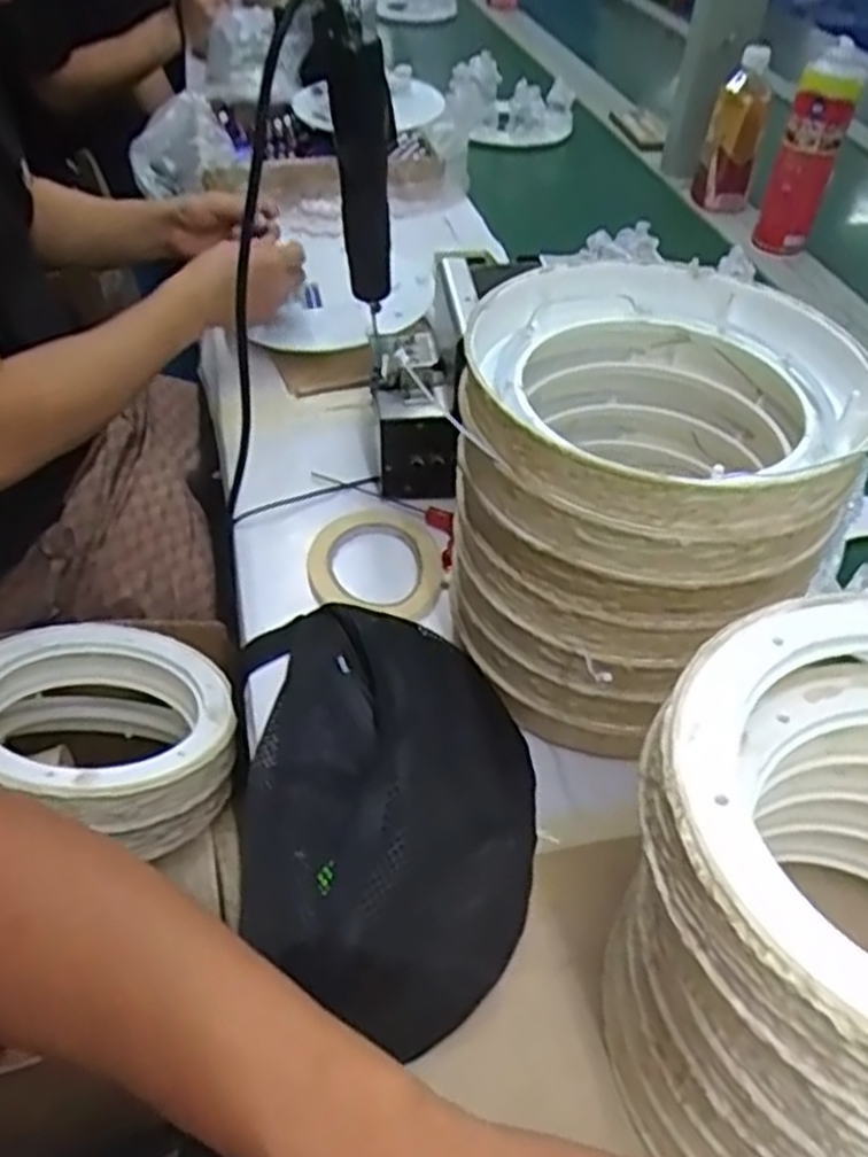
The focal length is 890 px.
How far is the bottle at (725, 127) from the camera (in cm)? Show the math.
Opposite edges: (755, 44), (714, 212)
Physical span ≈ 21.5 cm
Span in pixels = √((755 - 714)² + (212 - 44)²) = 173 px
Distance from the camera = focal length · physical span / span in pixels = 890 · 21.5 / 173 = 110.6 cm
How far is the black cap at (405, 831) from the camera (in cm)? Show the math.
Opposite edges: (394, 616), (394, 1058)
Physical span ≈ 24.4 cm
Span in pixels = 1058 - 616 = 442 px
Distance from the camera = focal length · physical span / span in pixels = 890 · 24.4 / 442 = 49.1 cm
